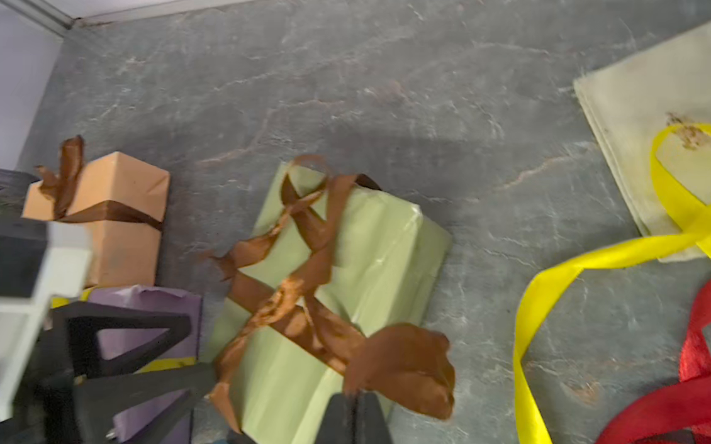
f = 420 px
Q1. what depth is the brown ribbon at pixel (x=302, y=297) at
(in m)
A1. About 0.288 m

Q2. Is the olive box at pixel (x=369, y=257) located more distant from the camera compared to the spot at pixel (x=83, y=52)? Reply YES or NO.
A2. NO

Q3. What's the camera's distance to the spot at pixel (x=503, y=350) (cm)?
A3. About 29.4 cm

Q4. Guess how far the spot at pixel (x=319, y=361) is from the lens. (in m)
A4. About 0.280 m

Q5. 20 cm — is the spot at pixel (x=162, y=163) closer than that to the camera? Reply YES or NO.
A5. NO

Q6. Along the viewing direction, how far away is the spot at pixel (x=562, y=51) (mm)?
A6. About 314 mm

